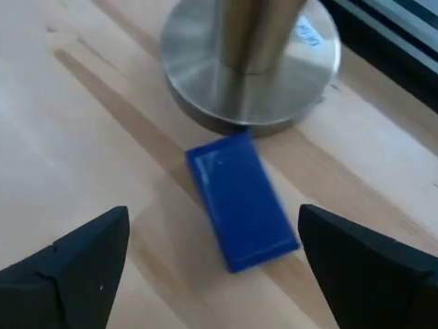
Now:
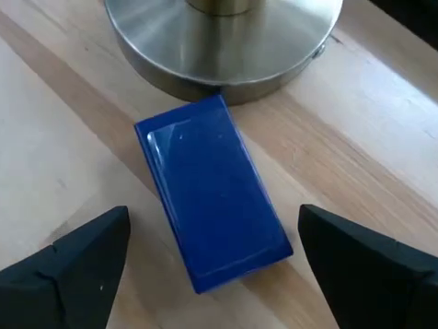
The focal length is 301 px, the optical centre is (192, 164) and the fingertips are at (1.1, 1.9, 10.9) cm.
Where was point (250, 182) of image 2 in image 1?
[269, 195]
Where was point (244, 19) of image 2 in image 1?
[264, 77]
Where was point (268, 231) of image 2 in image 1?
[281, 230]
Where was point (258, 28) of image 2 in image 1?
[275, 83]
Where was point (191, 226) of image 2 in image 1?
[228, 226]
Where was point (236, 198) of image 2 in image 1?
[259, 206]
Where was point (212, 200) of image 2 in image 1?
[242, 207]
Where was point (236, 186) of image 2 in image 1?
[259, 198]
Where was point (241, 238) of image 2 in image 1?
[262, 235]
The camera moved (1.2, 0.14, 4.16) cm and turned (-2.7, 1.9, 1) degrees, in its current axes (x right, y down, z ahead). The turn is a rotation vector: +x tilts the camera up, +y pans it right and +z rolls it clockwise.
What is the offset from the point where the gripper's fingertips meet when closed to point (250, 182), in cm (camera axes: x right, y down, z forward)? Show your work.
Same point in image 1: (269, 195)
Lens distortion: small
Without the rotation = (269, 195) rotated by (2.7, -1.9, -1) degrees = (259, 179)
Shift in x = 259 − 250 = 9 px, too small to triangulate
Estimated depth ≈ 9.9 cm
Right of the camera = (x − centre x) × depth / focal length = (250 − 192) × 9.9 / 301 = 1.9 cm
Down from the camera = (y − centre y) × depth / focal length = (182 − 164) × 9.9 / 301 = 0.6 cm
Offset = (right, down, depth) − fingertips = (1.9, 0.6, 9.9) − (1.1, 1.9, 10.9) = (0.8, -1.3, -1.0) cm
Is that point where the fingertips would close? maybe
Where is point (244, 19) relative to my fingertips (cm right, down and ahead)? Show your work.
Same point in image 1: (264, 77)
Lens distortion: small
Without the rotation = (264, 77) rotated by (2.7, -1.9, -1) degrees = (253, 61)
Shift in y = 61 − 19 = 42 px
Pixels from centre = 61 − 164 = -103 px
Depth = (focal length × move down − pixels from centre × move ahead) / shift = (301 × 0.14 − (-103) × 4.16) / 42 = (42.14 − (-428.48)) / 42 = 470.62 / 42 = 11.2 cm
Right of the camera = (x − centre x) × depth / focal length = (244 − 192) × 11.2 / 301 = 1.9 cm
Down from the camera = (y − centre y) × depth / focal length = (19 − 164) × 11.2 / 301 = -5.4 cm
Offset = (right, down, depth) − fingertips = (1.9, -5.4, 11.2) − (1.1, 1.9, 10.9) = (0.8, -7.3, 0.3) cm
Is that point where the fingertips would close? no
